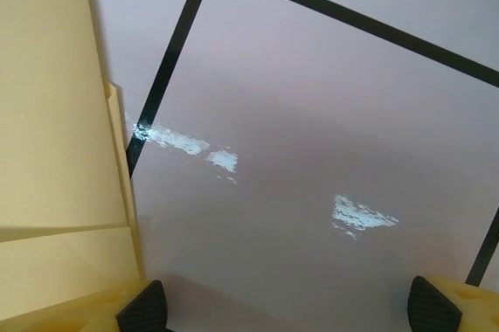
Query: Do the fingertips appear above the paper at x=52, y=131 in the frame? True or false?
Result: false
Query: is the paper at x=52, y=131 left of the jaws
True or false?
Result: true
